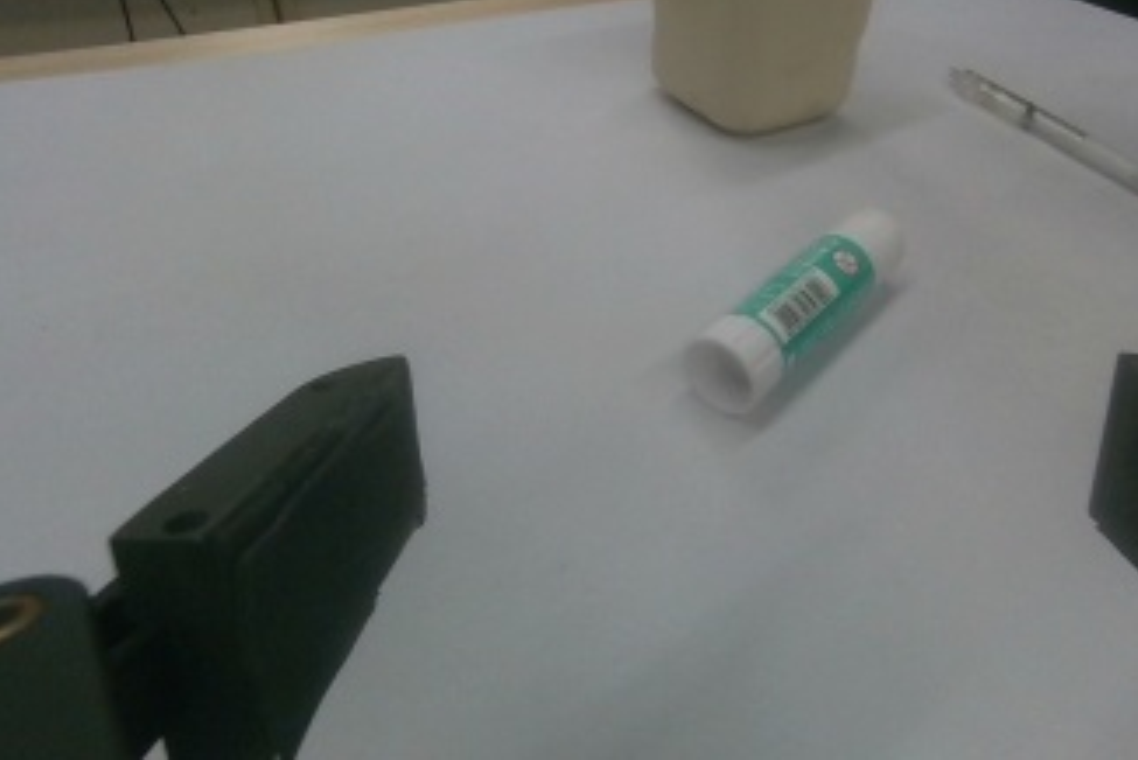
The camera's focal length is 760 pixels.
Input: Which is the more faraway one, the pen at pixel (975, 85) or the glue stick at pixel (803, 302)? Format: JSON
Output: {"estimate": "pen"}
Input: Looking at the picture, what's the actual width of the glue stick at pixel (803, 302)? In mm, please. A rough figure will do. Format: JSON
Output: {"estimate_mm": 23}
